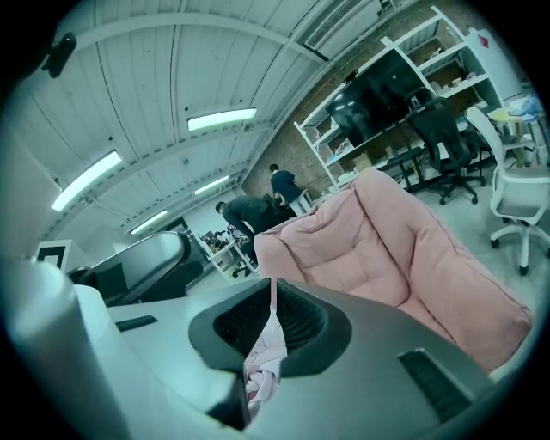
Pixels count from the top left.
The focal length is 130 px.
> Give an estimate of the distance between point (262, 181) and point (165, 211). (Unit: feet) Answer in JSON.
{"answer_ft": 11.1}
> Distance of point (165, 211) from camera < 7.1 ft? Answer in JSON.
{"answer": false}
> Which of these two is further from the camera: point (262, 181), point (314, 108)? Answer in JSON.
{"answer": "point (262, 181)"}
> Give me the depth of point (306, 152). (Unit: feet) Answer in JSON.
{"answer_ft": 9.5}
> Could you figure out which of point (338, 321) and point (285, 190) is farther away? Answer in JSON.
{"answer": "point (285, 190)"}
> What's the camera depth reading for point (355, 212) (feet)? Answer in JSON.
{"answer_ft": 1.6}
